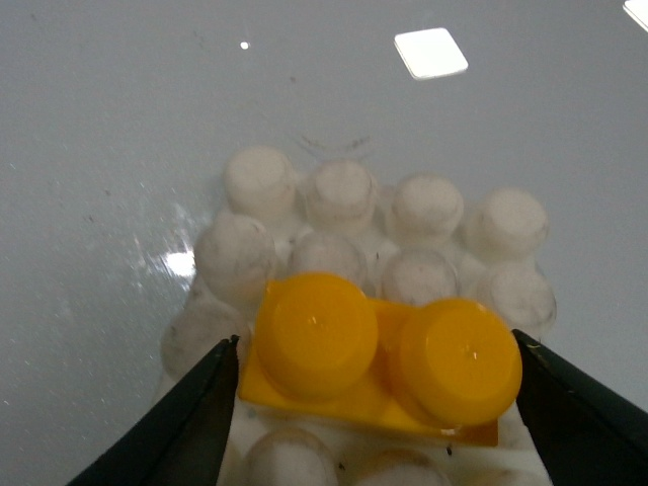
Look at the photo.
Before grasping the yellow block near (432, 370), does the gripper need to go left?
No
